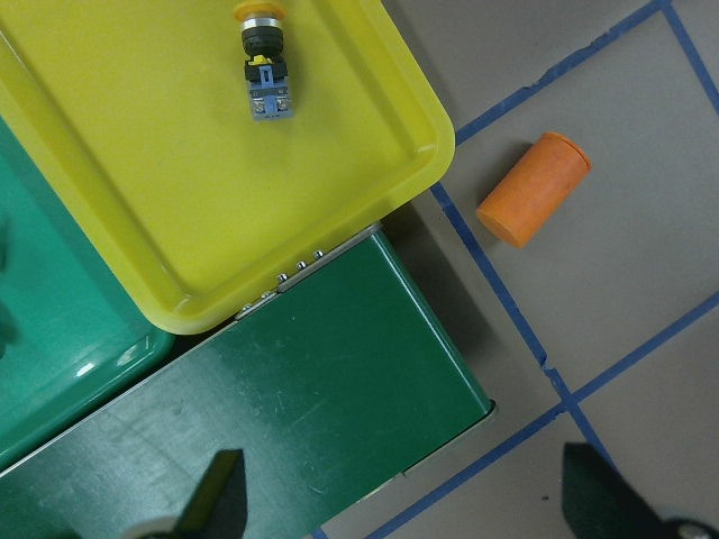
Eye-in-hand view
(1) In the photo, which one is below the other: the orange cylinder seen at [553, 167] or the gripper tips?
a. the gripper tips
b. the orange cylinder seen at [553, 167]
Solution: a
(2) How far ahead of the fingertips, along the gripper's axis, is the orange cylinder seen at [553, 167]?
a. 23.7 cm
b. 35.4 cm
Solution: a
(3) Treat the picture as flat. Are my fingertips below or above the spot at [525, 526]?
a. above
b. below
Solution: a
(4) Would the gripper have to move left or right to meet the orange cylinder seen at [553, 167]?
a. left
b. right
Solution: b
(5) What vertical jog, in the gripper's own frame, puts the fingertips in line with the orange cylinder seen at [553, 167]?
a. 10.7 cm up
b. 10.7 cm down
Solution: a
